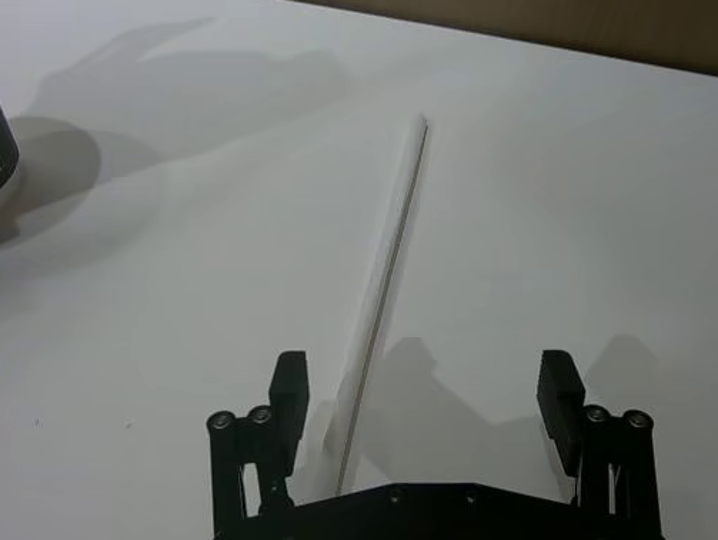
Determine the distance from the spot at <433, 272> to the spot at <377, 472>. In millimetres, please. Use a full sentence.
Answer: The distance from the spot at <433, 272> to the spot at <377, 472> is 88 millimetres.
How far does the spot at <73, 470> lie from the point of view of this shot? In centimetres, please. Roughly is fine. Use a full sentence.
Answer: The depth of the spot at <73, 470> is 19 centimetres.
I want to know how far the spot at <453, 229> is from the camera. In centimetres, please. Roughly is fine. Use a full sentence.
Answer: From the lens, the spot at <453, 229> is about 26 centimetres away.
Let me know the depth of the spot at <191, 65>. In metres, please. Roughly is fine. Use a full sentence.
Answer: The z-distance from the camera to the spot at <191, 65> is 0.33 metres.
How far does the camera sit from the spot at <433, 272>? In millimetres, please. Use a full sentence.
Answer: The range from the camera to the spot at <433, 272> is 242 millimetres.
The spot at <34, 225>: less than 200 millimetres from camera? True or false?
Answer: False
